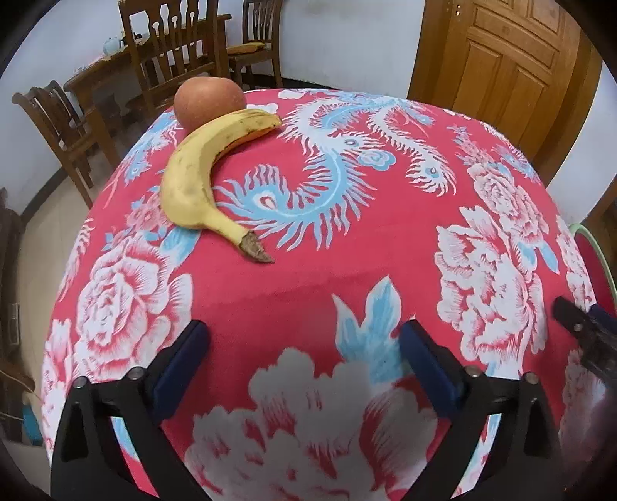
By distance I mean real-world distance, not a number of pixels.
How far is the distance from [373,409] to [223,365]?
77mm

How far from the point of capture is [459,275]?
132mm

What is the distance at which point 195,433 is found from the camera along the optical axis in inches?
3.31

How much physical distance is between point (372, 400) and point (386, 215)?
117mm

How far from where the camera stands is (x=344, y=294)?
0.126m

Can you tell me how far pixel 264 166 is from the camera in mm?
184

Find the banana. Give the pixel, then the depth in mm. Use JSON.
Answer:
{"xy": [204, 170], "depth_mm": 148}

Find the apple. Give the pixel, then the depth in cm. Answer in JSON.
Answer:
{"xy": [210, 101], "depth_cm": 17.2}

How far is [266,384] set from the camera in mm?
101

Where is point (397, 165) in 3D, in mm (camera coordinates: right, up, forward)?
(80, 80, 189)

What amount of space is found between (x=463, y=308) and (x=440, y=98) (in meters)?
1.598

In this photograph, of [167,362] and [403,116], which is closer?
[167,362]

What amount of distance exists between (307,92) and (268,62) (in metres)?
1.746

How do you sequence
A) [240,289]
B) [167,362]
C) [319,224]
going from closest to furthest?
[167,362] → [240,289] → [319,224]

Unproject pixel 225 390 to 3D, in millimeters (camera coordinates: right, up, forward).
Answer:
(-40, -66, 98)

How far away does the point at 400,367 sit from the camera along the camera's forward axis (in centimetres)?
10.5

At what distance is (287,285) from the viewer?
0.422 ft

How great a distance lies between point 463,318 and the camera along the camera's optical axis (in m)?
0.117

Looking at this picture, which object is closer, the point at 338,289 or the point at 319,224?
the point at 338,289
